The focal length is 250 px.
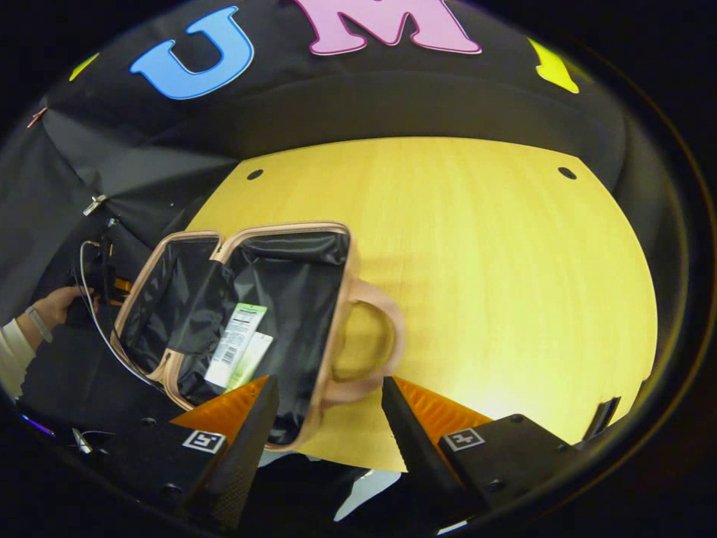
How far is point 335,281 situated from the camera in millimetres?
323

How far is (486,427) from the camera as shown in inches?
2.66

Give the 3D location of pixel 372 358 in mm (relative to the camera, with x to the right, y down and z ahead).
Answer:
(22, 130, 294)

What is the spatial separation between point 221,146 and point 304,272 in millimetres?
641

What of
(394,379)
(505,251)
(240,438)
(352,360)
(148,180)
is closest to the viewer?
(240,438)

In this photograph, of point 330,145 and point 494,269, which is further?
point 330,145

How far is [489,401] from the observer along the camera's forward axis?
0.762 ft

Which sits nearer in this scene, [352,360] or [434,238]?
[352,360]

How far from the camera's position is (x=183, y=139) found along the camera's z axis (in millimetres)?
516

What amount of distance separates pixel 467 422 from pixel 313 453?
25.9cm

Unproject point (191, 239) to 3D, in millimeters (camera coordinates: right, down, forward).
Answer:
(-317, -68, 381)

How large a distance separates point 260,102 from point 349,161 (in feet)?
0.985

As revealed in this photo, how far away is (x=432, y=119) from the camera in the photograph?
484 mm

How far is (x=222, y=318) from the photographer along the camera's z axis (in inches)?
12.40

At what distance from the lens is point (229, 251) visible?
0.344m

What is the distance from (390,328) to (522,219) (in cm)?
34.6

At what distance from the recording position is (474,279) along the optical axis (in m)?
0.335

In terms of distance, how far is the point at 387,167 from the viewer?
0.520m

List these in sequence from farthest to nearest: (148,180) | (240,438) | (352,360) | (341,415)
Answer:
(148,180), (352,360), (341,415), (240,438)

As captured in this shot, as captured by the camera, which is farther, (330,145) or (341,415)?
(330,145)

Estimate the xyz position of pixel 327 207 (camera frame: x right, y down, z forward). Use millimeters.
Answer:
(-61, -145, 481)

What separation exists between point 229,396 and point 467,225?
42.5 cm

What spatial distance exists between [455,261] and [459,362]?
6.76 inches
